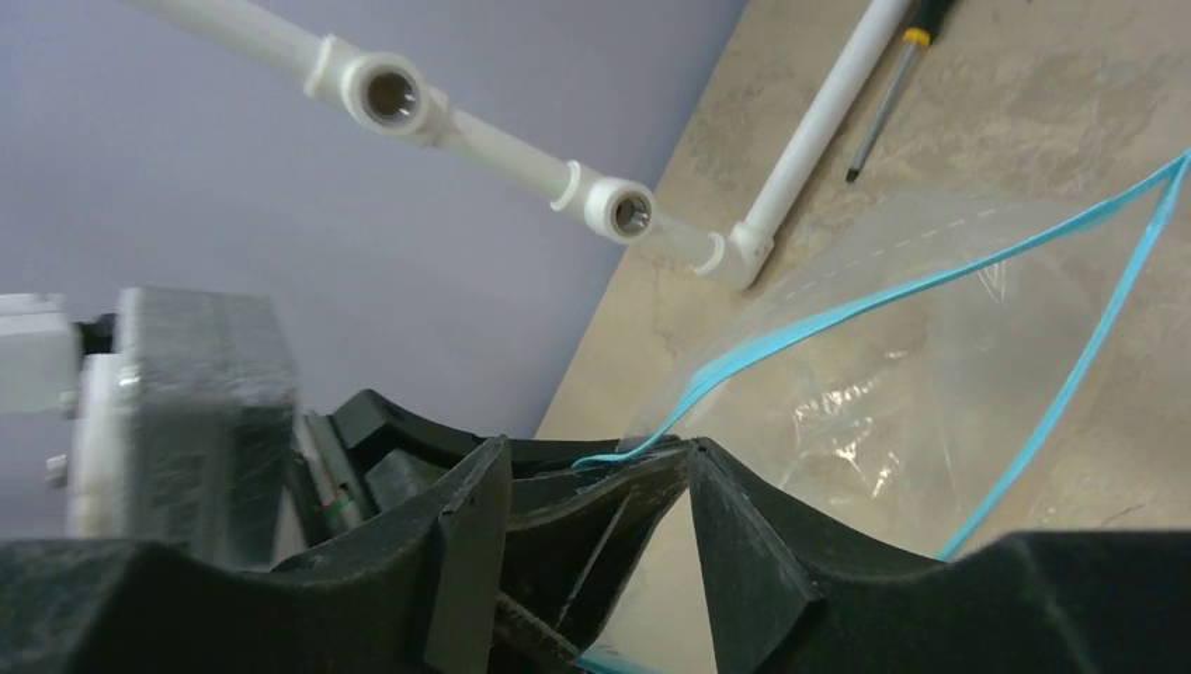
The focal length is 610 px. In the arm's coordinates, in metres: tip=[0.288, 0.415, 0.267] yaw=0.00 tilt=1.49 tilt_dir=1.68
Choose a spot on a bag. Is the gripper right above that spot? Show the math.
Bag: at (891, 382)
Spot straight below the gripper: (1034, 597)
Error right in the image ≈ -0.030 m
Error up in the image ≈ 0.125 m
Image right, in the arm's axes = (cos(yaw), sin(yaw)) = (cos(0.00), sin(0.00)) = (1.000, 0.000)
Image up, in the arm's axes = (-sin(yaw), cos(yaw)) = (0.000, 1.000)
Move = error right × image right + error up × image up = -0.030 × (1.000, 0.000) + 0.125 × (0.000, 1.000) = (-0.030, 0.125) m
Target = tip + move = (0.288, 0.415) + (-0.030, 0.125) = (0.258, 0.540) m
Distance to move = √((-0.030)² + 0.125²) = 0.129 m
Lined up (within 0.02 m)? 0.129 ≥ 0.02, so no
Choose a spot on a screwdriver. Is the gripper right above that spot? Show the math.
Screwdriver: at (920, 34)
Spot straight below the gripper: (1034, 597)
Error right in the image ≈ 0.073 m, after correcting for the viewing angle (in raw pixels, the point is left of the landing spot)
Error up in the image ≈ 0.336 m
Image right, in the arm's axes = (cos(yaw), sin(yaw)) = (cos(0.00), sin(0.00)) = (1.000, 0.000)
Image up, in the arm's axes = (-sin(yaw), cos(yaw)) = (0.000, 1.000)
Move = error right × image right + error up × image up = 0.073 × (1.000, 0.000) + 0.336 × (0.000, 1.000) = (0.073, 0.336) m
Target = tip + move = (0.288, 0.415) + (0.073, 0.336) = (0.361, 0.751) m
Distance to move = √(0.073² + 0.336²) = 0.344 m
Lined up (within 0.02 m)? 0.344 ≥ 0.02, so no
